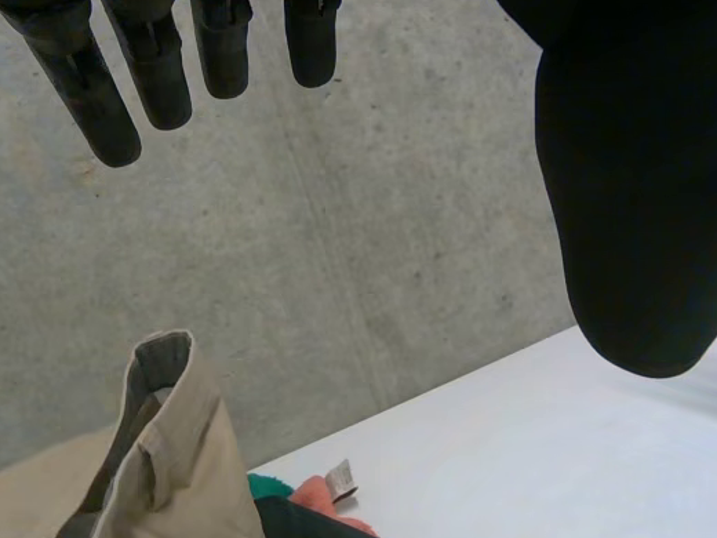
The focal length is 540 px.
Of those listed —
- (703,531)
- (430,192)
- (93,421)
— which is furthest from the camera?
(430,192)

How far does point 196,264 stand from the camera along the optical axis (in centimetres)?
64.2

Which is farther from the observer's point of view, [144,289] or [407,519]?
[144,289]

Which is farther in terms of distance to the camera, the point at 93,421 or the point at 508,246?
the point at 508,246

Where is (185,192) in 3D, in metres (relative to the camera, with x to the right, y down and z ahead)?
(-0.207, -0.092, 0.637)

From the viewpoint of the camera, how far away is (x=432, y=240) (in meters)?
0.738

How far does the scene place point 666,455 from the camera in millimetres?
432

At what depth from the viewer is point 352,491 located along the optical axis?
51.6 cm

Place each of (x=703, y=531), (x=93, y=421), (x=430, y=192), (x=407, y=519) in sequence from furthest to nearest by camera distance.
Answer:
(x=430, y=192), (x=93, y=421), (x=407, y=519), (x=703, y=531)

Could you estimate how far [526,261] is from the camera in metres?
0.783

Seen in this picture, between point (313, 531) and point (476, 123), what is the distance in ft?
1.899

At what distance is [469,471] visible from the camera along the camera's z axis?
1.641 feet

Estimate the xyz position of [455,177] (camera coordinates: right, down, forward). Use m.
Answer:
(0.131, -0.125, 0.746)

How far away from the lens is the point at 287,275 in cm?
67.7

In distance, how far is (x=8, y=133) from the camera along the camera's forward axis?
576 millimetres

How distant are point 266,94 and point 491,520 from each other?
52.5 cm

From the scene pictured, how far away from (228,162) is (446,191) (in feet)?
0.957

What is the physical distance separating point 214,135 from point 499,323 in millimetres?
459

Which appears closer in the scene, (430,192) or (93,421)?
(93,421)

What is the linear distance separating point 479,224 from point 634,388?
29.5 centimetres

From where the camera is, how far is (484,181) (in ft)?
2.495

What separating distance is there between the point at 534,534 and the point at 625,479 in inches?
3.46

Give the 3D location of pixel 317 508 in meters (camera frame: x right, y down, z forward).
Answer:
(-0.034, 0.202, 0.450)
